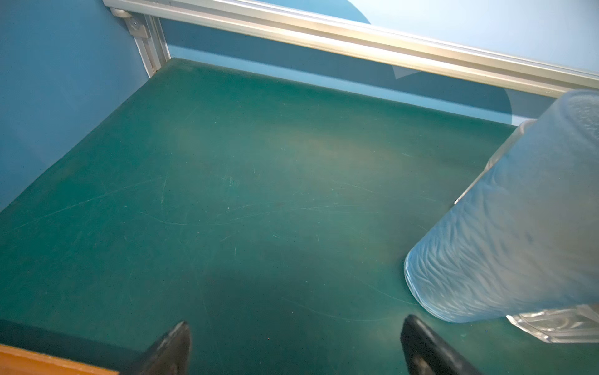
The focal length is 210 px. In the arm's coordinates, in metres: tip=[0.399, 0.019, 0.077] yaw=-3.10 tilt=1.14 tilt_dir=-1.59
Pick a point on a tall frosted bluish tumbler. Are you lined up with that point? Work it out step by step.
Tall frosted bluish tumbler: at (506, 257)
Going straight down, the gripper lands at: (281, 348)
Gap right in the picture ≈ 0.107 m
Gap up in the picture ≈ 0.028 m
Picture right, in the arm's axes = (cos(yaw), sin(yaw)) = (cos(-3.10), sin(-3.10)) = (-0.999, -0.042)
Picture up, in the arm's axes = (-sin(yaw), cos(yaw)) = (0.042, -0.999)
Move = gap right × picture right + gap up × picture up = 0.107 × (-0.999, -0.042) + 0.028 × (0.042, -0.999) = (-0.106, -0.032) m
Target = tip + move = (0.399, 0.019) + (-0.106, -0.032) = (0.293, -0.013) m
Distance to move = √((-0.106)² + (-0.032)²) = 0.111 m
Lined up (within 0.02 m)? 0.111 ≥ 0.02, so no
